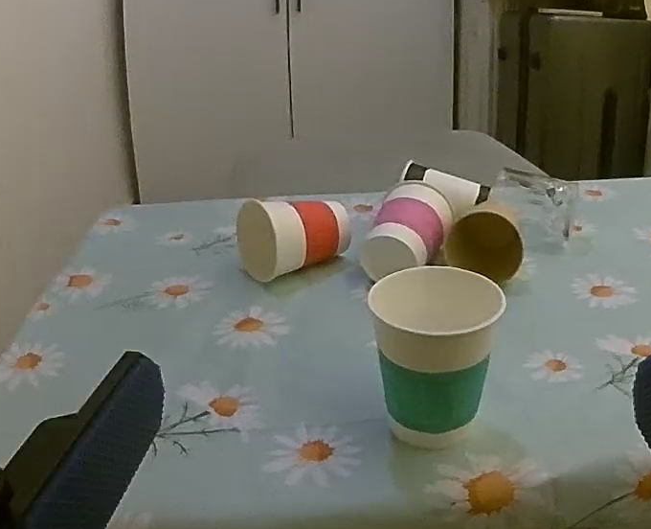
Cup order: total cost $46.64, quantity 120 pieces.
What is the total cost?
$46.64
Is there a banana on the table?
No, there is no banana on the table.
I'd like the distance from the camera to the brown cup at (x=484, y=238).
510 millimeters
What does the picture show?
Several paper cups and a clear container sit on a table with a flowery cloth, with cabinet doors behind.
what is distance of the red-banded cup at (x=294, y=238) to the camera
520 millimeters
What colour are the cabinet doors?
Greyish white
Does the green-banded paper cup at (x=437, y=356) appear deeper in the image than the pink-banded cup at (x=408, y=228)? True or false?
false
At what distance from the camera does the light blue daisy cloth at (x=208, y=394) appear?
395 millimeters
